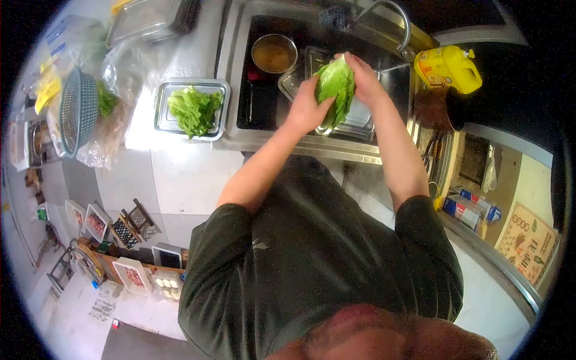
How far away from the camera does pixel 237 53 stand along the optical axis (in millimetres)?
447

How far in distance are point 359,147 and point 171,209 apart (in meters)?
1.480

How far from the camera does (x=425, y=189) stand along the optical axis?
30.2 cm

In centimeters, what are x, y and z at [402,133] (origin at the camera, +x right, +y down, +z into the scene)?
(25.2, -11.1, 31.3)

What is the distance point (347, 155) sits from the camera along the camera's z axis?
1.986 ft

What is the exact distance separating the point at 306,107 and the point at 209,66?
1.182 feet

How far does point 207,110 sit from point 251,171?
277 mm

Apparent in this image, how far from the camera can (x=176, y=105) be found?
456mm

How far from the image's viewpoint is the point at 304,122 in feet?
1.189

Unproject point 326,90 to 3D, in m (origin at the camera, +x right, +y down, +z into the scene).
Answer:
(0.095, -0.204, 0.348)

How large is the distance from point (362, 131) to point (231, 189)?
26.19 inches

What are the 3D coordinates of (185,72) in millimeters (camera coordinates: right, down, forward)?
(-301, -359, 439)

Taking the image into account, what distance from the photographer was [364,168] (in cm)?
124.3

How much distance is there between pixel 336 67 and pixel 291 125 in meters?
0.169

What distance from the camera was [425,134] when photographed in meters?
0.614

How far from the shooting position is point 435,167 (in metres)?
0.664

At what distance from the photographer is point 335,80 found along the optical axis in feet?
1.094
